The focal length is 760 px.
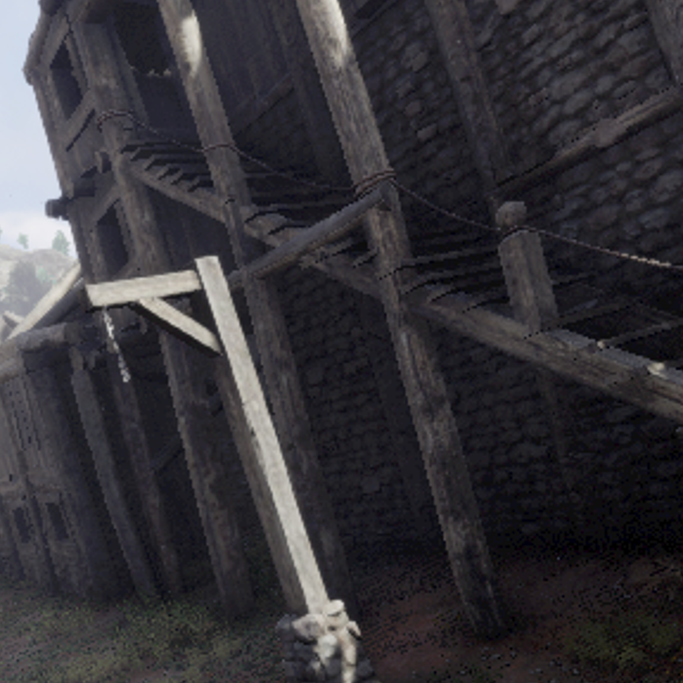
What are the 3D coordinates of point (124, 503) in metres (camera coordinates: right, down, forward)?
(-4.06, 3.05, 13.51)

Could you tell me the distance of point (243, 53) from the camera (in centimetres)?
1325

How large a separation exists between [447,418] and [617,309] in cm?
204

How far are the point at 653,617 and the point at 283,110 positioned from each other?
9.11 m

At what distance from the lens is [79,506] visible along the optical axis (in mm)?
14907

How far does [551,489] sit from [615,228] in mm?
3338

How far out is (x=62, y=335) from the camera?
45.6 ft

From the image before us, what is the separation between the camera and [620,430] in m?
9.54

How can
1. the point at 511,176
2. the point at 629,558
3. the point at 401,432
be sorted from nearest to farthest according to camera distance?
the point at 629,558
the point at 511,176
the point at 401,432

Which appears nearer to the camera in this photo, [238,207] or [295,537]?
[295,537]

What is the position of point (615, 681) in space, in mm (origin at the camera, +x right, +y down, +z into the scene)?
(2466, 3111, 6875)

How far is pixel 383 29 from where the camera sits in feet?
37.0

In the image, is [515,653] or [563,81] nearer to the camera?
[515,653]

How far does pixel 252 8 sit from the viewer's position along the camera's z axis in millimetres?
12918

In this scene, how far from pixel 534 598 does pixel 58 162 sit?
11.0m

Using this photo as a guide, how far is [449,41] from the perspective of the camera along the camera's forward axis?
1048 cm

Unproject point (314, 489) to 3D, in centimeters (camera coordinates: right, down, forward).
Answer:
(-39, 205, 1022)

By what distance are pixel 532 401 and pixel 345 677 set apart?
4788 millimetres

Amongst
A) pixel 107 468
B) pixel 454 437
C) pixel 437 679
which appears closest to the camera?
pixel 437 679

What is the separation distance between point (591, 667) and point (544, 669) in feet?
1.52

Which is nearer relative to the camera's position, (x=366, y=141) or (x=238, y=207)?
(x=366, y=141)

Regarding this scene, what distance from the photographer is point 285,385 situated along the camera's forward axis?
10.3 meters

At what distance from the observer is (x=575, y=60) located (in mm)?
9547
